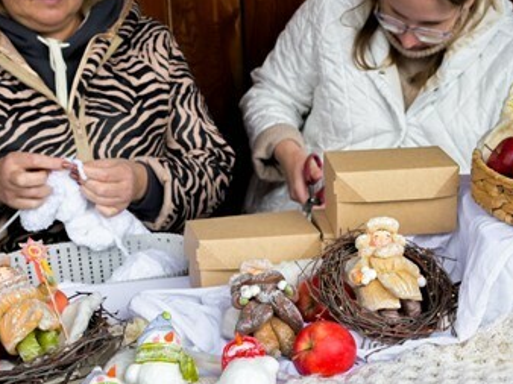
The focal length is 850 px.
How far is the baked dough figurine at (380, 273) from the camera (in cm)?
117.3
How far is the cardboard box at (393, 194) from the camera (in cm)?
131.5
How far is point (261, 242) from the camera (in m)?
1.31
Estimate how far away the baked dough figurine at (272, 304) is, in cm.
115.0
